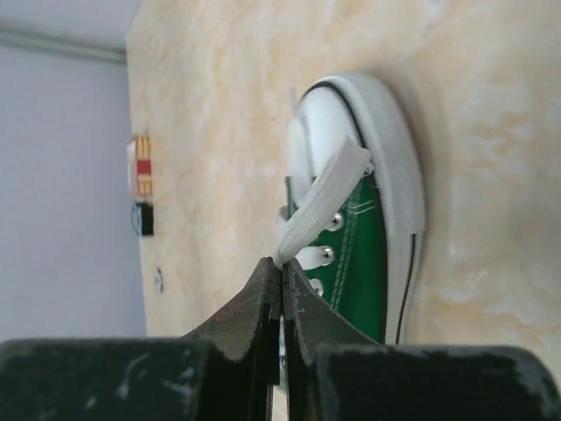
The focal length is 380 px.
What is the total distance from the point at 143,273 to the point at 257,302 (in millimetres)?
622

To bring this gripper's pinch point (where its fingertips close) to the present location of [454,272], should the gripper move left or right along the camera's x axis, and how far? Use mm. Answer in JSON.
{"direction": "right", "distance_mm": 85}

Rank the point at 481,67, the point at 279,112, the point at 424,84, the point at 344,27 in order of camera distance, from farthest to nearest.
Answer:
the point at 279,112
the point at 344,27
the point at 424,84
the point at 481,67

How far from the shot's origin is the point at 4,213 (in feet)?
2.056

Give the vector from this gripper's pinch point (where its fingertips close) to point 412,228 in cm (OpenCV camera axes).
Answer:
(6.4, -1.3, 3.5)

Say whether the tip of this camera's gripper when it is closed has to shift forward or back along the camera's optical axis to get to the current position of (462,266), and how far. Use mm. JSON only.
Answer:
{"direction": "forward", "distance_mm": 30}

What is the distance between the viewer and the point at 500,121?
162mm

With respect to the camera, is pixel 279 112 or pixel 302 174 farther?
pixel 279 112

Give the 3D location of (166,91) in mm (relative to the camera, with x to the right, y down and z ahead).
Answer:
(-156, -163, 526)

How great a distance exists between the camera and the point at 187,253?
19.01 inches

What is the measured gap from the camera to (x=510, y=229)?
0.159 m

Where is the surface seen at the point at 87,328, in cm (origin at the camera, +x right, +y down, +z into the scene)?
(-34.0, 20.8, 67.2)

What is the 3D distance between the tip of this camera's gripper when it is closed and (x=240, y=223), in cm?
21.6

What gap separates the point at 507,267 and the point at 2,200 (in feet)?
2.378

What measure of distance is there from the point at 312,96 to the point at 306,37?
0.292ft

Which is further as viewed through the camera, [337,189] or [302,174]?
[302,174]

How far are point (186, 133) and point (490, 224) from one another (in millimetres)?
385

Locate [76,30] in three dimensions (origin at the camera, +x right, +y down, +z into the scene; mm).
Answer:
(-360, -318, 676)

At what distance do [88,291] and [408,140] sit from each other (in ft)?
2.176

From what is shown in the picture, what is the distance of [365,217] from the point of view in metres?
0.181

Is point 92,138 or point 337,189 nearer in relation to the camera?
point 337,189

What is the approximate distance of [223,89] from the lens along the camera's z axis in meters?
0.383

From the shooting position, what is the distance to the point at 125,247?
721 millimetres

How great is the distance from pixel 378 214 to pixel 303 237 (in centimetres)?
5.2

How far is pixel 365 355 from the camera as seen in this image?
3.3 centimetres

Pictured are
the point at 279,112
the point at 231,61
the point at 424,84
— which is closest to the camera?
the point at 424,84

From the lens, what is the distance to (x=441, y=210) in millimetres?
187
